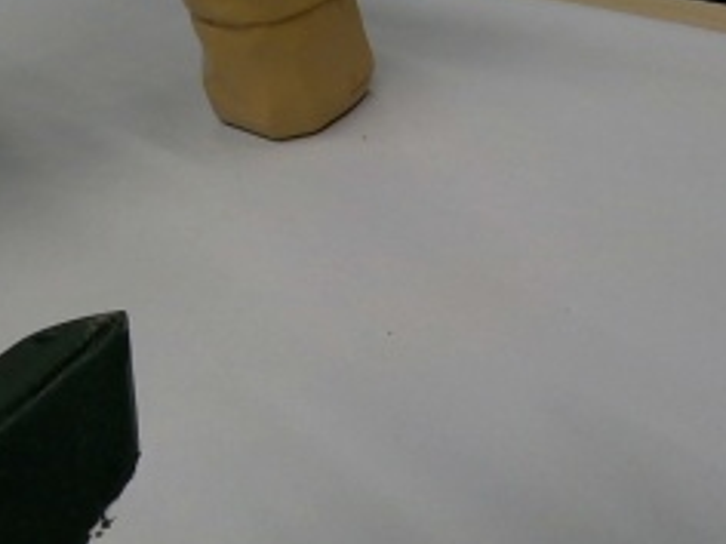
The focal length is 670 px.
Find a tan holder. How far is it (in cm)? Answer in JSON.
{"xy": [275, 32], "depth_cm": 28.6}
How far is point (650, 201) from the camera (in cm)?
26.6
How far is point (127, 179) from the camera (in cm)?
30.9
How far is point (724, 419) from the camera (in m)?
0.190
